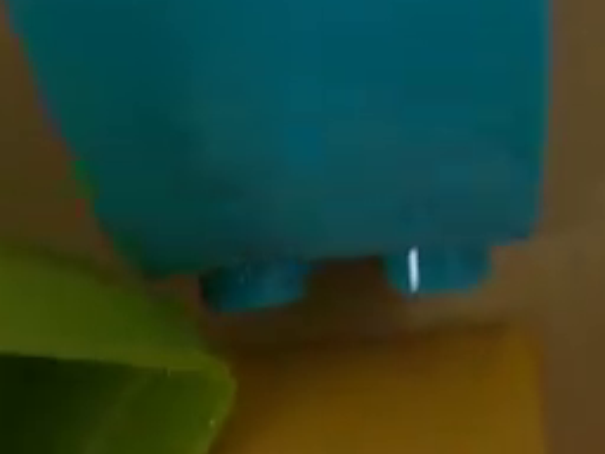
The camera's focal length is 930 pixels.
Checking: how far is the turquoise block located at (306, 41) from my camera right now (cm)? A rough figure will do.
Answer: around 6 cm
